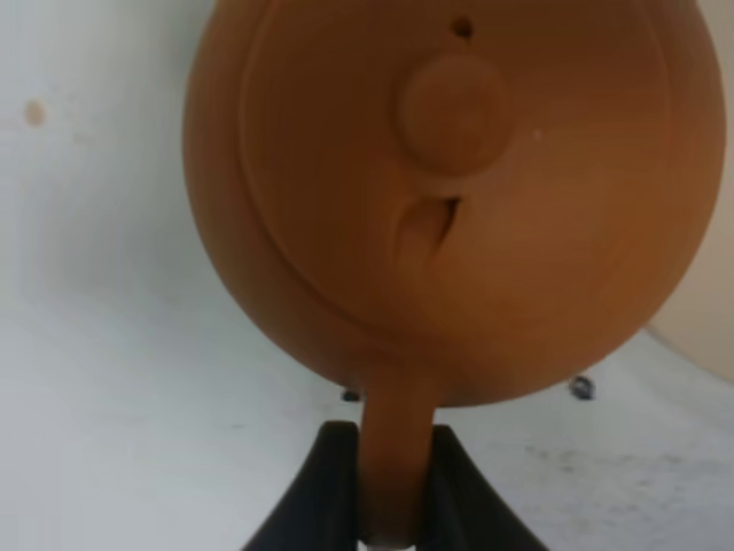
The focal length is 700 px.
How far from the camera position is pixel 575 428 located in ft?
0.692

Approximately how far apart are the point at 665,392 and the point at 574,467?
3.8cm

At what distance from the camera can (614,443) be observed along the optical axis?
0.208 m

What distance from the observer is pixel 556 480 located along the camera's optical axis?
0.219 meters

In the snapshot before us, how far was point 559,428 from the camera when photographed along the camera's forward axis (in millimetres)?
213

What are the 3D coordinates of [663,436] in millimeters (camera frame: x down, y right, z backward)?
(47, 85, -201)

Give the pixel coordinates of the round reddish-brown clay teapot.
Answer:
[459, 195]

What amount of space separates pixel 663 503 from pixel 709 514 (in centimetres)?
1.2

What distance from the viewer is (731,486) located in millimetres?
196

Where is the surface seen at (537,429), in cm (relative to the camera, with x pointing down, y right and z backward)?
(4.9, 5.3, -21.6)

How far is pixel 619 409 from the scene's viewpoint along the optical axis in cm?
20.4

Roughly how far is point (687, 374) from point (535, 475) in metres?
0.057

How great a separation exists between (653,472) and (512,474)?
42mm

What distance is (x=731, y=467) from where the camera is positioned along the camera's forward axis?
194 millimetres

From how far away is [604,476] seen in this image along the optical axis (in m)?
0.212
